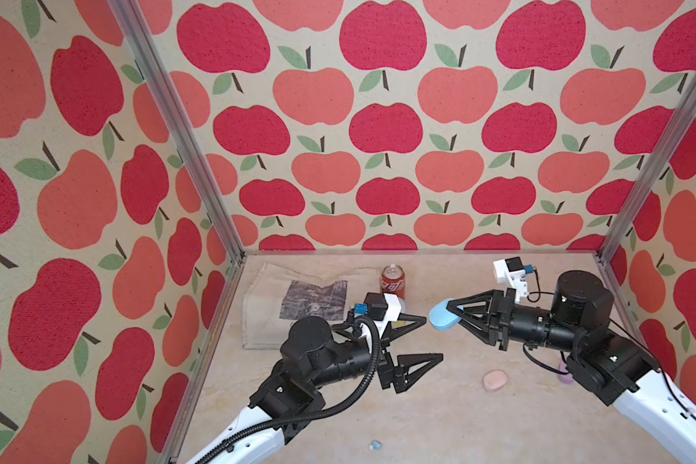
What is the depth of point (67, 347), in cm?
64.3
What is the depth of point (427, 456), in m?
0.84
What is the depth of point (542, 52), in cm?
85.7
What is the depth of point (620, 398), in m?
0.49
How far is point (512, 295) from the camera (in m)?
0.57
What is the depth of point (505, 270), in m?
0.64
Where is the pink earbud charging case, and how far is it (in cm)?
(493, 381), 92.8 cm
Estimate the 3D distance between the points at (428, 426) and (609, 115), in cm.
86.8
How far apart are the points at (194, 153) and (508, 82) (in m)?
0.80
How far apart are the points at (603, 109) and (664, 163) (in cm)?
22.4
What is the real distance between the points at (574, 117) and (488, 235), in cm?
40.6
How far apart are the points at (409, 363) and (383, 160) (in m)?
0.68
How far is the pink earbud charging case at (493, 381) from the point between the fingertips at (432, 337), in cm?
37.6
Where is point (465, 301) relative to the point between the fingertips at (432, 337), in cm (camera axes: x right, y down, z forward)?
5.2, -5.8, -0.9
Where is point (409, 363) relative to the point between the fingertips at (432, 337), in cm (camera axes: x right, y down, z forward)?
-3.8, 2.9, -6.8
